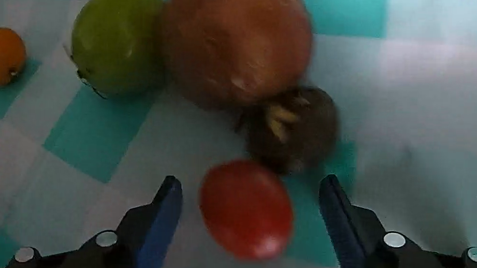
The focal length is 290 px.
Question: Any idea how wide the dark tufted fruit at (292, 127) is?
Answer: 4.6 cm.

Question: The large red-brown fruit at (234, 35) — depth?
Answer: 12.4 cm.

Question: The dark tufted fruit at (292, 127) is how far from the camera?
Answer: 12.8 cm.

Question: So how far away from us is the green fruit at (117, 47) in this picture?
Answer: 14.6 cm.

